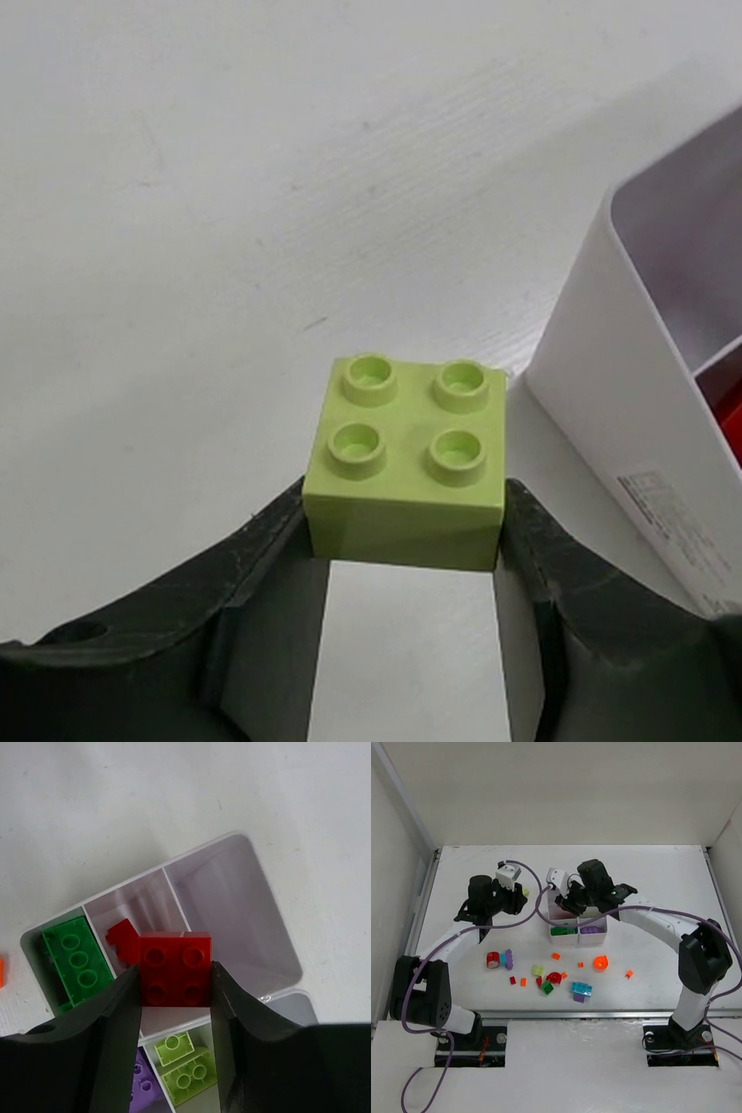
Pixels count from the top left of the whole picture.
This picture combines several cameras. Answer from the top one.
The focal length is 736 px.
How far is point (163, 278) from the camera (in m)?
0.30
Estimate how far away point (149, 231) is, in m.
0.31
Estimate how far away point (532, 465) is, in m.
0.29
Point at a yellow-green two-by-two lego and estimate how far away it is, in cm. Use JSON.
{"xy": [407, 463], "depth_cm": 11.9}
